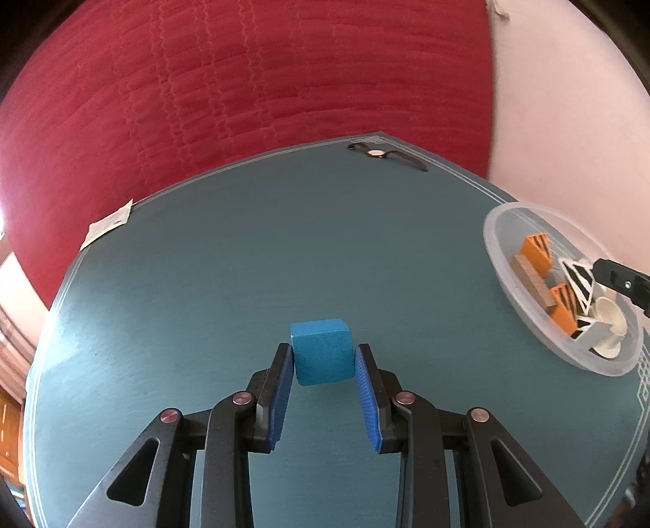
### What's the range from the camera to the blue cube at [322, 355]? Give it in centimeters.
Relative to the camera, the blue cube at [322, 355] sits at a depth of 12 cm.

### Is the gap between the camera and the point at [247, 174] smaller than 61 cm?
Yes.

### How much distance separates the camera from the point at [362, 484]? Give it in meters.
The point at [362, 484] is at a depth of 0.10 m.

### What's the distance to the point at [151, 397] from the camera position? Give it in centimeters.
From where the picture was taken, the point at [151, 397] is about 14 cm away.

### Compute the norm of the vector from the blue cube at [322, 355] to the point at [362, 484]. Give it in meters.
Going straight from the blue cube at [322, 355] to the point at [362, 484] covers 0.08 m.

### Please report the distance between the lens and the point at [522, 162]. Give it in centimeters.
The z-distance from the camera to the point at [522, 162] is 60 cm.

